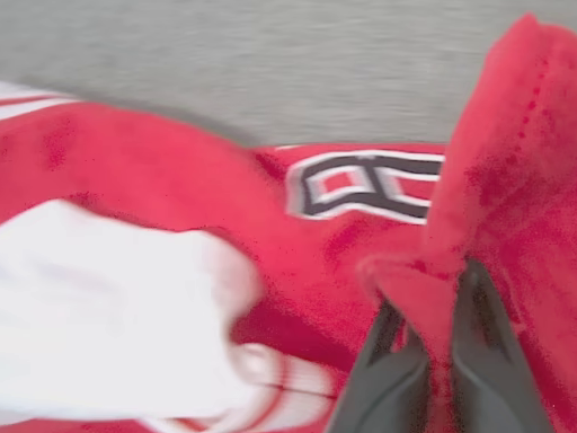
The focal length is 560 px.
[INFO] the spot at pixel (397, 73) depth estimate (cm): 19.5
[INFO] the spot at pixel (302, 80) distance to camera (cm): 21.1
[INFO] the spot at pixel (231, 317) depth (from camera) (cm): 16.2
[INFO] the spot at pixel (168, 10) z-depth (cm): 24.3
